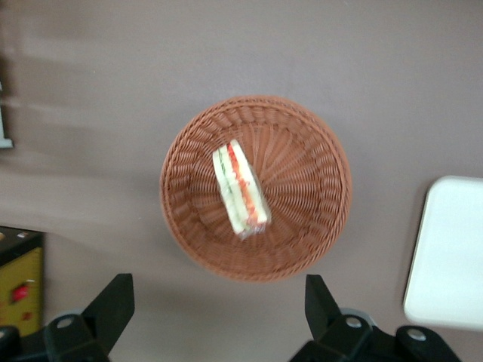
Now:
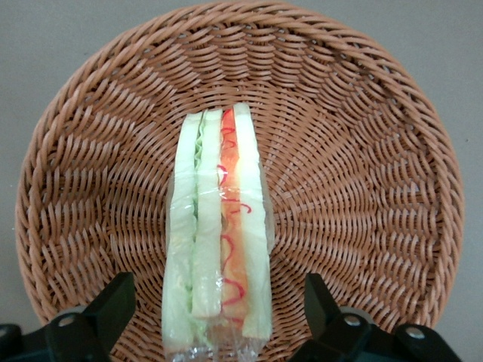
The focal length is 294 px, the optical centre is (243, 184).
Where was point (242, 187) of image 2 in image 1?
[243, 176]
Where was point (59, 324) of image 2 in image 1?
on the gripper
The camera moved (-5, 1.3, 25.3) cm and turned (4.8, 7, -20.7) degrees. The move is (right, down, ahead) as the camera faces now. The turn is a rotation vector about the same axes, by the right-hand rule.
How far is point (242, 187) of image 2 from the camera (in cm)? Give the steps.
Same point in image 1: (243, 176)
Lens distortion: small
With the camera's turn undone = (243, 176) rotated by (-4.8, -7, 20.7) degrees = (206, 194)
Disparity in x = 206 - 242 = -36 px
Pixels from centre = 206 - 243 = -37 px
Depth = (focal length × move right - pixels from centre × move ahead) / disparity = (294 × (-5) - (-37) × 25.3) / (-36) = (-1470 - (-936.1)) / (-36) = -533.9 / (-36) = 14.8 cm
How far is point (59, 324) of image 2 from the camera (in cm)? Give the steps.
Same point in image 1: it moves with the camera, so can't triangulate
Depth by eye ≈ 10.2 cm
